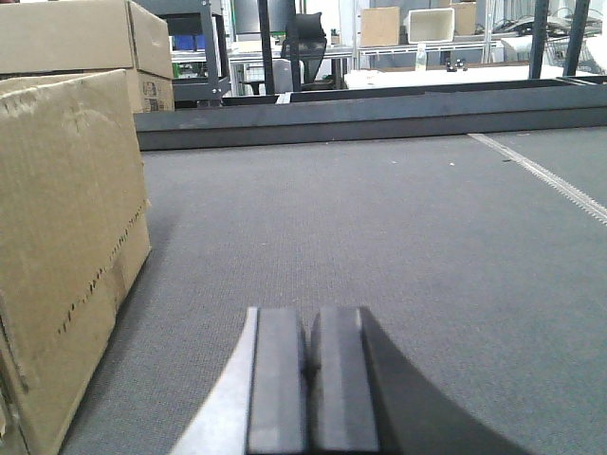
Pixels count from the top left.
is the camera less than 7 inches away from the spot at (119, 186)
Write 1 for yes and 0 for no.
0

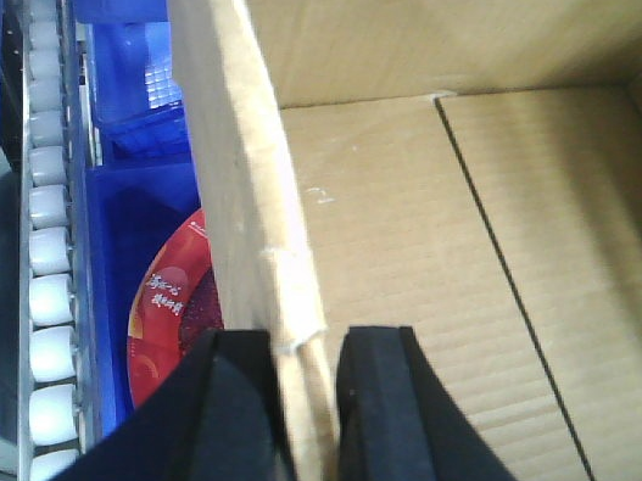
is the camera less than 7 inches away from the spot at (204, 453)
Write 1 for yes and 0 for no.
1

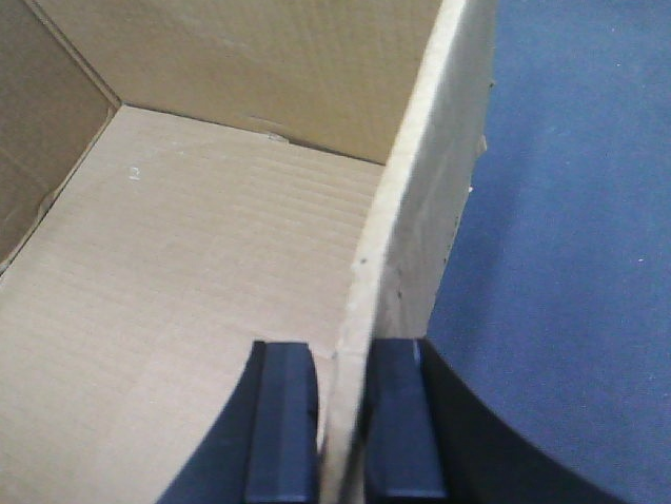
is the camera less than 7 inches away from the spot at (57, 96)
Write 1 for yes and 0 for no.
0

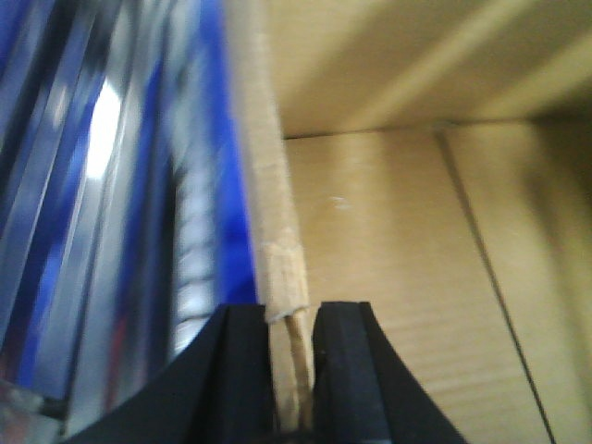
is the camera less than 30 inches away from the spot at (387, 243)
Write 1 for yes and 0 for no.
1

